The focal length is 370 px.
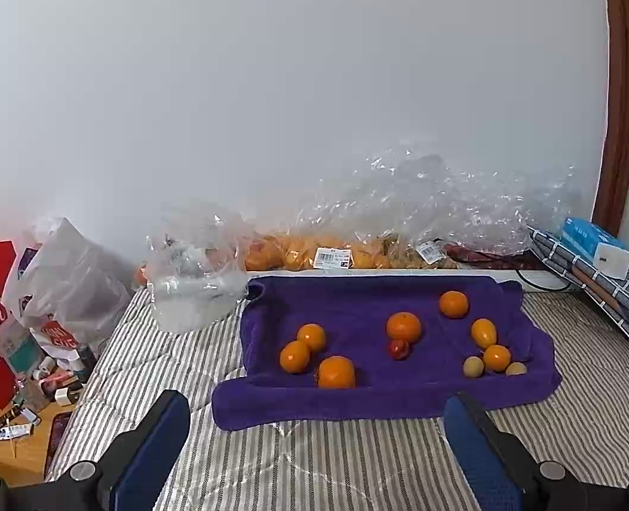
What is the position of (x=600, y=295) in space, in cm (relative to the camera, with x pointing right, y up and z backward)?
(43.3, -4.7, -43.0)

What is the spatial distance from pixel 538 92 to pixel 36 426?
113.6 cm

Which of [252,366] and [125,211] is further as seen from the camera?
[125,211]

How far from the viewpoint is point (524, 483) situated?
60 mm

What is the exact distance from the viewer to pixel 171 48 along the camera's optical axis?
513mm

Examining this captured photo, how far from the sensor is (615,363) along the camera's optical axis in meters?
0.362

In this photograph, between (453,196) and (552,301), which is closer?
(552,301)

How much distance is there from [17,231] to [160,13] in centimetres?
54.5

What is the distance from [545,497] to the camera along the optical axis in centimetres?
5.5

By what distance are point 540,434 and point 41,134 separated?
2.978 ft

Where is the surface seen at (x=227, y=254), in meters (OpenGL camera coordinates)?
(-0.118, 0.002, -0.494)

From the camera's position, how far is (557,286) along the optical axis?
0.501 metres

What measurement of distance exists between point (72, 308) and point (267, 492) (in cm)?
47.3

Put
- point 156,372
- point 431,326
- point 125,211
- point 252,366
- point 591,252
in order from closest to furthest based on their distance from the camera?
point 252,366, point 156,372, point 431,326, point 591,252, point 125,211

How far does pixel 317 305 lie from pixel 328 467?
244mm

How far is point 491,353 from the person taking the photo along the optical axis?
0.368m

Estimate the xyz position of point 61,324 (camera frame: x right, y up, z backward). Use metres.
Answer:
(-0.442, -0.107, -0.520)

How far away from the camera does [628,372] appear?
346 mm

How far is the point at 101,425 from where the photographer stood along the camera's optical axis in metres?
0.315

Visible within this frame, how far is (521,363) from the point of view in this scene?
349 mm

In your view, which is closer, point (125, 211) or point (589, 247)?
point (589, 247)

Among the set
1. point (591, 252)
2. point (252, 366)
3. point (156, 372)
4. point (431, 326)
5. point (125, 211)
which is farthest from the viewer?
point (125, 211)

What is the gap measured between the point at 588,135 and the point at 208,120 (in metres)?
0.764
